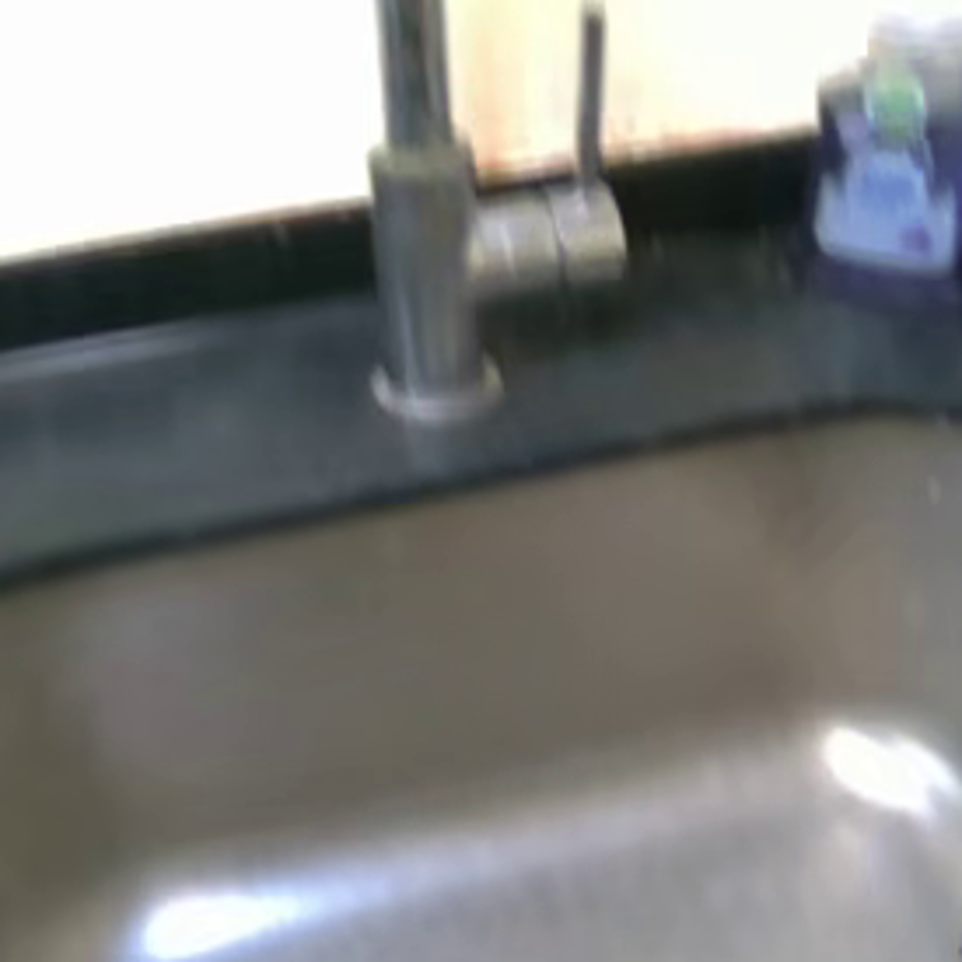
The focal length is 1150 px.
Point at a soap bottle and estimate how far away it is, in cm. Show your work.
Pixel: (921, 110)
Edges: (907, 302), (922, 19)
Span in the image = √((922 − 907)² + (302 − 19)²) = 283 px
Real span ≈ 11.6 cm
Depth = focal length × real span ÷ span in the image = 1150 × 11.6 ÷ 283 = 47.1 cm
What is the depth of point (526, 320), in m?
0.483
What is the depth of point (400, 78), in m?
0.382
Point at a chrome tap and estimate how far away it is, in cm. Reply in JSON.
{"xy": [463, 250], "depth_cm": 41.0}
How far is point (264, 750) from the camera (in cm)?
40.8
